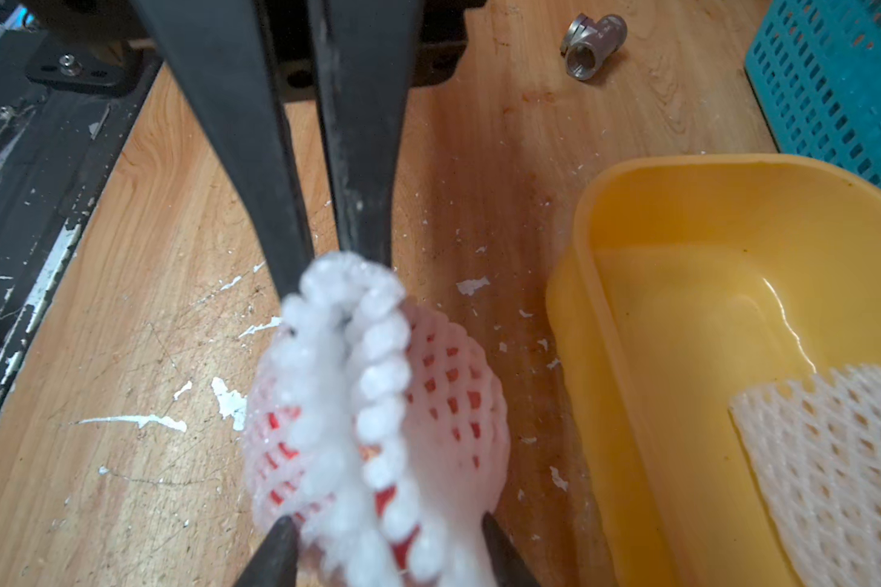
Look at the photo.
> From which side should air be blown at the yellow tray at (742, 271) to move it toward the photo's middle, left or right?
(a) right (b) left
a
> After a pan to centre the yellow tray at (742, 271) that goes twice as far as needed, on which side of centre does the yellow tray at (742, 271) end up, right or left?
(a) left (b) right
a
